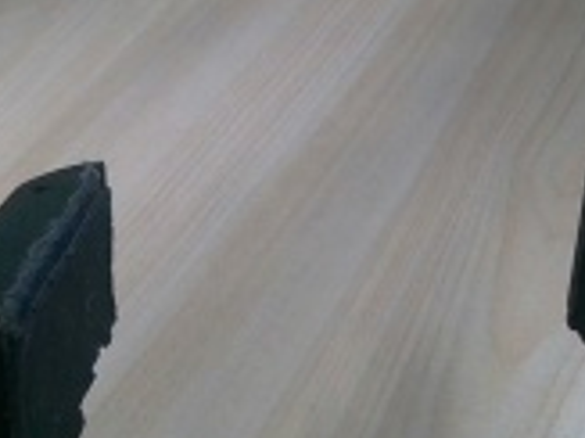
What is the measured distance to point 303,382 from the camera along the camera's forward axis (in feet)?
0.546

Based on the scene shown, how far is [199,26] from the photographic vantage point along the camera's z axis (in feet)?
0.765

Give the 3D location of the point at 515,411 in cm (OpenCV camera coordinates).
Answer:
(4.6, 3.9, 16.5)

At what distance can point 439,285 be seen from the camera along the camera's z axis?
0.597ft

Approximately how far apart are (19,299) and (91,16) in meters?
0.180

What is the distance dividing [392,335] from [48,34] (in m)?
0.136

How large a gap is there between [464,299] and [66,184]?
110 millimetres

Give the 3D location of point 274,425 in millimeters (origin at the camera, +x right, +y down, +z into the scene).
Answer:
(-4, 42, 161)

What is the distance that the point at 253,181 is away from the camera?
198mm

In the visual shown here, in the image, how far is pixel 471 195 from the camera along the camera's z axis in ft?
0.650

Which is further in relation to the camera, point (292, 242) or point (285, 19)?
point (285, 19)

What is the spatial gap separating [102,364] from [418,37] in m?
0.134

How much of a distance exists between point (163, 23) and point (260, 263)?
0.091 metres

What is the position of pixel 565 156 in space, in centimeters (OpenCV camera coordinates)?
(7.2, -1.7, 20.7)

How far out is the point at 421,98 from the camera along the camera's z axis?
21.8cm

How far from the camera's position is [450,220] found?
0.634 ft

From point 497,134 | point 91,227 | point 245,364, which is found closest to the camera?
point 91,227

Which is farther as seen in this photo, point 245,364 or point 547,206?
point 547,206

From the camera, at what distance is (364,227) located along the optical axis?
191 mm

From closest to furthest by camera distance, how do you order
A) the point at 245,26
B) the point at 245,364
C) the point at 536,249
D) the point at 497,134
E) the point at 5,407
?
the point at 5,407 < the point at 245,364 < the point at 536,249 < the point at 497,134 < the point at 245,26

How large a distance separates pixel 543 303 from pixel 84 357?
0.394ft

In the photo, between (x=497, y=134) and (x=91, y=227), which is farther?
(x=497, y=134)

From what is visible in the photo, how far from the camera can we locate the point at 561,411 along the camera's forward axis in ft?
0.541
